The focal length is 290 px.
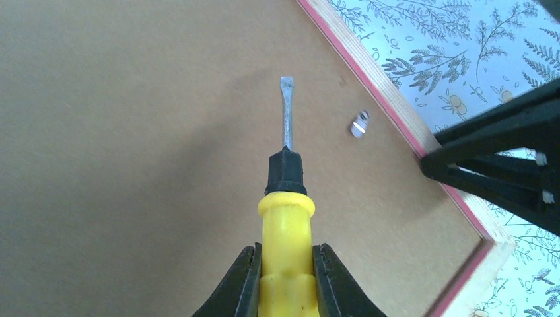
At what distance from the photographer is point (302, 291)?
61 mm

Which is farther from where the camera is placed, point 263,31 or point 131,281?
point 263,31

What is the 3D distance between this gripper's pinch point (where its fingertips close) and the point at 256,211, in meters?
0.06

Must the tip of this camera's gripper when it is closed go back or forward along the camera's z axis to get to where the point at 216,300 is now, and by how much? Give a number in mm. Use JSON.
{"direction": "back", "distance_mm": 34}

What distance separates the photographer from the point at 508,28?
26.2cm

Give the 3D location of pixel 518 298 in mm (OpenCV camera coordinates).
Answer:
(166, 99, 198)

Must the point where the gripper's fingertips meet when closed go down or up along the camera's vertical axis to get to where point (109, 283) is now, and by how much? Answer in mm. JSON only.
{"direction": "down", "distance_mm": 23}

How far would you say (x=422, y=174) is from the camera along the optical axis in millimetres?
192

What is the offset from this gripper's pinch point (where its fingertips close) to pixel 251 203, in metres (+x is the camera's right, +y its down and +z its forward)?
(-0.018, -0.009, 0.061)

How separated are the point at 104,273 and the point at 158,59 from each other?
11.1 centimetres

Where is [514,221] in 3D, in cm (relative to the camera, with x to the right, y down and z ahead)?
(17.5, 4.8, 21.2)

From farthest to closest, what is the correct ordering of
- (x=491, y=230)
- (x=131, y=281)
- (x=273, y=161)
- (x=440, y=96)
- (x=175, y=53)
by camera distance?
(x=440, y=96)
(x=491, y=230)
(x=175, y=53)
(x=131, y=281)
(x=273, y=161)

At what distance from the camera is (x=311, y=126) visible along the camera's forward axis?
176 mm

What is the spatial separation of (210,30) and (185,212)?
0.11 m

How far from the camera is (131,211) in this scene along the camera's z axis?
138 mm

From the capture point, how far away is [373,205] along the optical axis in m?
0.18

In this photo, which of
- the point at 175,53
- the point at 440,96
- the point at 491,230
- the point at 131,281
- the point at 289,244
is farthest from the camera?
the point at 440,96

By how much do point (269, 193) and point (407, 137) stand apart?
0.452ft

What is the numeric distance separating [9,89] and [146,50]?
0.214 feet

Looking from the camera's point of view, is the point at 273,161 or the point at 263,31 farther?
the point at 263,31

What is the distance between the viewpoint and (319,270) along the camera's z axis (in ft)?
0.24

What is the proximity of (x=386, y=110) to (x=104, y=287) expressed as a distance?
7.41 inches

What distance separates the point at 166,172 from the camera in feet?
0.48

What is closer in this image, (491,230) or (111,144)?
(111,144)

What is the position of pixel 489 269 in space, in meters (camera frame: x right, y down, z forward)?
(0.143, 0.076, 0.193)

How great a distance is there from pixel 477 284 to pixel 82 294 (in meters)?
0.23

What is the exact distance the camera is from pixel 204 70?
0.16 metres
